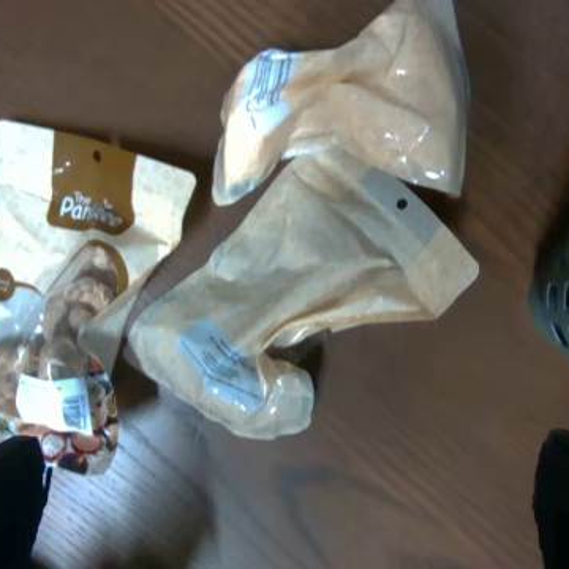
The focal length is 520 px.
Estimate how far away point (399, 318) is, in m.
0.336
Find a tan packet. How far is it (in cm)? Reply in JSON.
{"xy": [342, 258], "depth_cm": 33.6}
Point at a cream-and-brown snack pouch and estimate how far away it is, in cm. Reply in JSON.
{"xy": [89, 203], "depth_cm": 36.2}
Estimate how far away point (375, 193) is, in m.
0.358
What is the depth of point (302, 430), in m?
0.377
